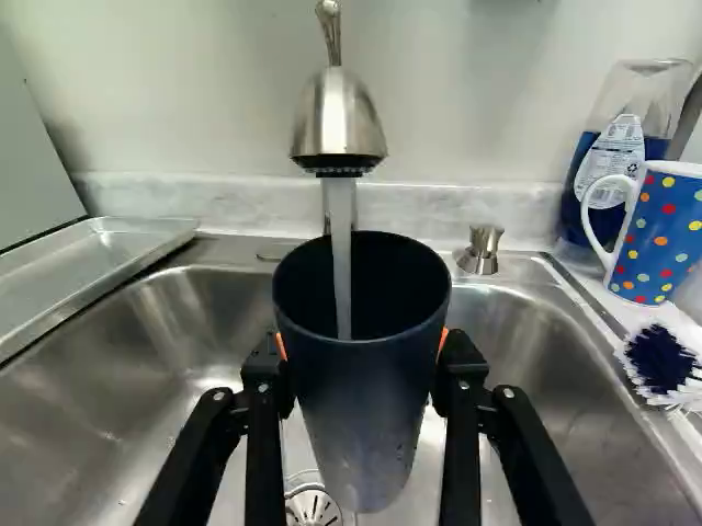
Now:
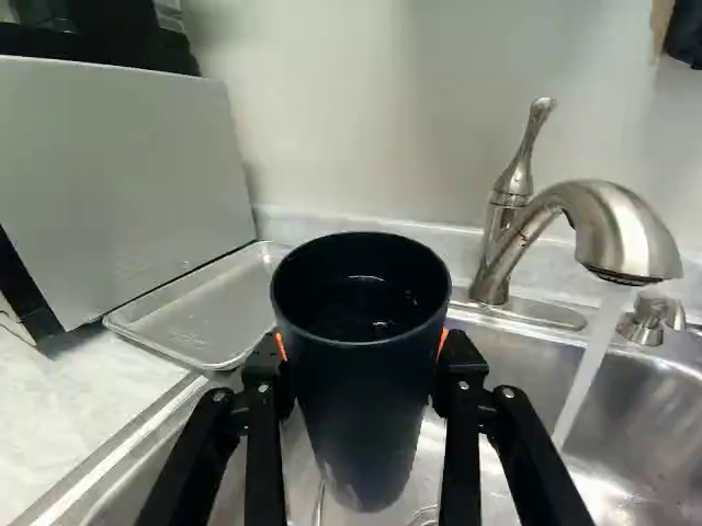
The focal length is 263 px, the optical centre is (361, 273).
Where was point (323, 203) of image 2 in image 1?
[162, 164]
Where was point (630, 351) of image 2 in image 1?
[472, 282]
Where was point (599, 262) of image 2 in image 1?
[304, 151]
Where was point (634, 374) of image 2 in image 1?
[476, 302]
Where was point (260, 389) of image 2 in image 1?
on the gripper
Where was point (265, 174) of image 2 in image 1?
[83, 134]
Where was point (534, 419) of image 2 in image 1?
on the gripper
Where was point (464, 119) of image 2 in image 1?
[293, 50]
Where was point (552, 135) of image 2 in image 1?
[384, 66]
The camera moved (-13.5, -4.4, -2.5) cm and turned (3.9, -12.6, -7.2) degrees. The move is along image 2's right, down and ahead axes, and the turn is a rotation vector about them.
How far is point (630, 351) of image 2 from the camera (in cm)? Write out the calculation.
In image 1: (472, 282)
Lens distortion: too large to triangulate
Depth: about 32.2 cm
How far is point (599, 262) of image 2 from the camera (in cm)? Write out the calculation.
In image 1: (304, 151)
Lens distortion: small
With the camera's turn undone = (304, 151) rotated by (-3.9, 12.6, 7.2) degrees = (377, 172)
Parallax in x = 377 - 599 = -222 px
Pixels from centre = 377 - 361 = 16 px
Depth = (focal length * move right - pixels from centre * move ahead) / parallax = (263 * (-13.5) - 16 * (-2.5)) / (-222) = (-3550.5 - (-40)) / (-222) = -3510.5 / (-222) = 15.8 cm
